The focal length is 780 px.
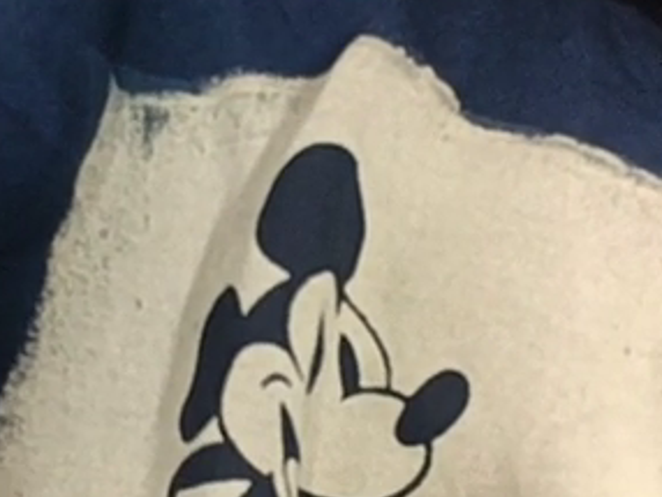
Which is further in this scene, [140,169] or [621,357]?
[140,169]

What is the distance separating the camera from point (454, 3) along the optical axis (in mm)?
154

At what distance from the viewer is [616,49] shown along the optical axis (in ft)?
0.488

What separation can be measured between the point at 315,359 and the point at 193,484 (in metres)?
0.029

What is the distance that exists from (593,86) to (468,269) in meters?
0.047

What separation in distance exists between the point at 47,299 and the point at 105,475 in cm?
3.6

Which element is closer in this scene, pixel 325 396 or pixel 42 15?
pixel 325 396

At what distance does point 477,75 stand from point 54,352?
0.099 m

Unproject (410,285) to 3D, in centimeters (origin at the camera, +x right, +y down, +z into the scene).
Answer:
(1.4, 0.7, 13.8)

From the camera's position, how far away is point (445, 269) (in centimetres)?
13.9

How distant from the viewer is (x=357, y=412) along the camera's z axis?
5.22 inches

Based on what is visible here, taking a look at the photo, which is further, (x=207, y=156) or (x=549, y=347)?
(x=207, y=156)

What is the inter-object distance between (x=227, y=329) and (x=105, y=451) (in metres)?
0.036

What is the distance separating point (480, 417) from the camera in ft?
0.424

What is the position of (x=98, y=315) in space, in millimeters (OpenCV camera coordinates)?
(-45, 13, 145)

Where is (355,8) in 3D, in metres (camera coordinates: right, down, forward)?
(0.005, -0.050, 0.156)

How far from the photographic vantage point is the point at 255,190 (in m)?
0.138

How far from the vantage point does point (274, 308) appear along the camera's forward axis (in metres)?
0.121

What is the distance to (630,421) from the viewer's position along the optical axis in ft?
0.408

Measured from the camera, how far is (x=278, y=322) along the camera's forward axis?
120 mm

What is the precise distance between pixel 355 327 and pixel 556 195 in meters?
0.045
